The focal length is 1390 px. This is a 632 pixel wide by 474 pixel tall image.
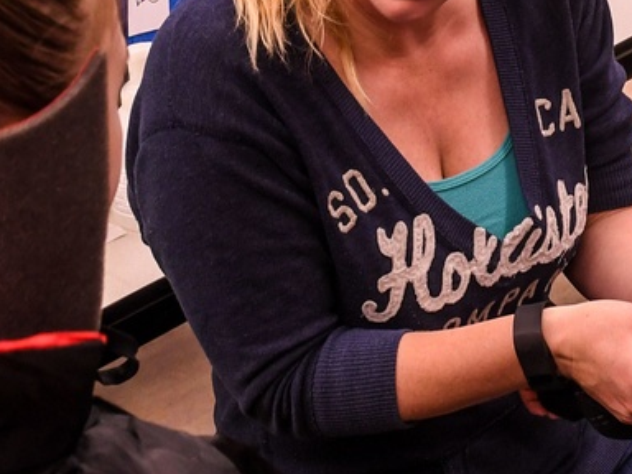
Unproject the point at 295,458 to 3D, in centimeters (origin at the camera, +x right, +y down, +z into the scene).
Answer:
(-2, 24, 154)

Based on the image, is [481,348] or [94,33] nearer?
[94,33]

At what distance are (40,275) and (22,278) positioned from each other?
1 cm

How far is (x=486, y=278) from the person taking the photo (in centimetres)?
156

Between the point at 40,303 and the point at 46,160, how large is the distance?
9cm

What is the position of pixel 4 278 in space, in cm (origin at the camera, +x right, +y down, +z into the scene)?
(-19, 3, 84)

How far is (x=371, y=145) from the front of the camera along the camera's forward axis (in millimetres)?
1464

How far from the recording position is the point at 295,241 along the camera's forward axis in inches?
56.7

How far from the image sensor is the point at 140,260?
2.17m

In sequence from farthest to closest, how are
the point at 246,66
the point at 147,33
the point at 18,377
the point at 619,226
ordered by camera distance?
the point at 147,33 > the point at 619,226 > the point at 246,66 > the point at 18,377

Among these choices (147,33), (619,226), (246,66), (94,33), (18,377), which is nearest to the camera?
(18,377)

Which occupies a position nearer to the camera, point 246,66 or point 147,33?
point 246,66

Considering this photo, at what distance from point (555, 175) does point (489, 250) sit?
14 centimetres

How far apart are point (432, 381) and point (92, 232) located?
2.00ft

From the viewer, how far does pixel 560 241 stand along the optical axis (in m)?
1.62

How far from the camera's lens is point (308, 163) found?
145cm

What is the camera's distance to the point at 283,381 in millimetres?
1459

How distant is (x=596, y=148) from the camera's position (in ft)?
5.66

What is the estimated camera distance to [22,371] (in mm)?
820

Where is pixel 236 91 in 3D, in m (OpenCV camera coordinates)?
(-0.08, -0.15, 1.41)

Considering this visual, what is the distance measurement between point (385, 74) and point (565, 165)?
0.25 m

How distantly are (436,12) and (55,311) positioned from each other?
33.0 inches

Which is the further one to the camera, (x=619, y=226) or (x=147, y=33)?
(x=147, y=33)
